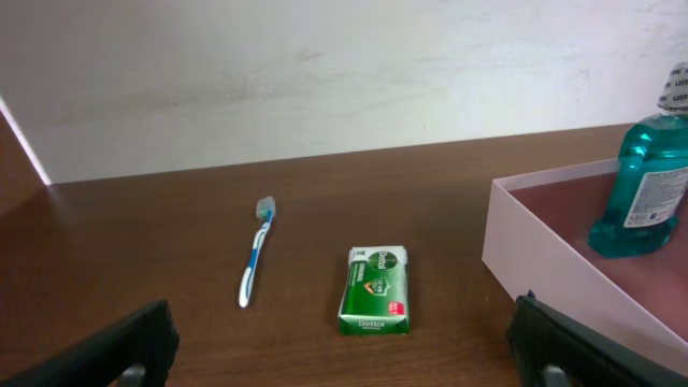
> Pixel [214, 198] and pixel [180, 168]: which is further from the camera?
pixel [180, 168]
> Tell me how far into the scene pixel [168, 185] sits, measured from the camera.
approximately 0.585 m
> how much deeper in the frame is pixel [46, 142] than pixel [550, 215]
approximately 0.276 m
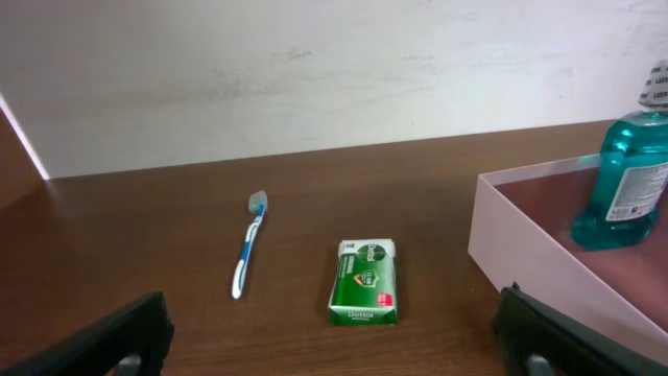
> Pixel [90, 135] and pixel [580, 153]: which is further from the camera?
pixel [90, 135]
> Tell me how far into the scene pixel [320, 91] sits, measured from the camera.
approximately 0.575 m
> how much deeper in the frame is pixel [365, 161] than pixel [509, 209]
approximately 0.297 m
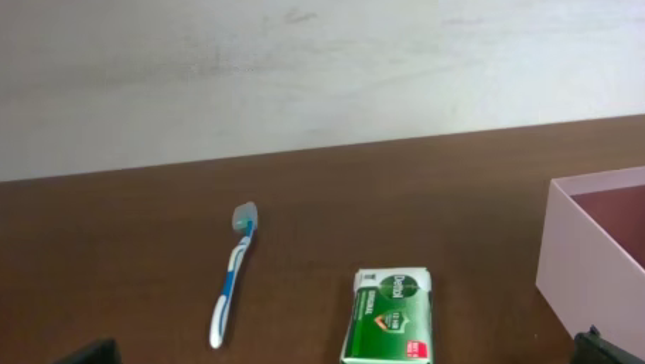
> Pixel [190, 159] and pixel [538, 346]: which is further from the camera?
pixel [190, 159]
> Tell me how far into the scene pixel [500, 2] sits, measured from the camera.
approximately 0.539 m
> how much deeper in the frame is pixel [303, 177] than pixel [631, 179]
approximately 0.262 m
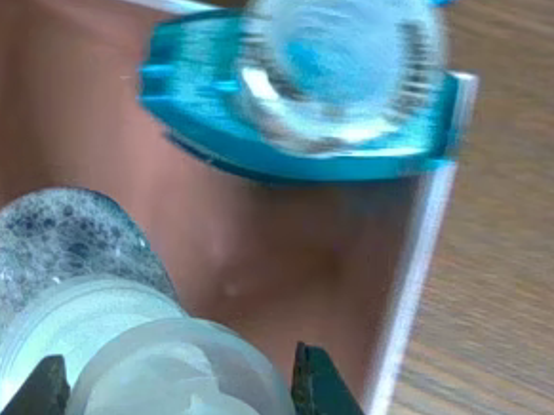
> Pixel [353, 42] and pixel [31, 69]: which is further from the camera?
pixel [31, 69]
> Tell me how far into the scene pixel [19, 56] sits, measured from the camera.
approximately 0.261 m
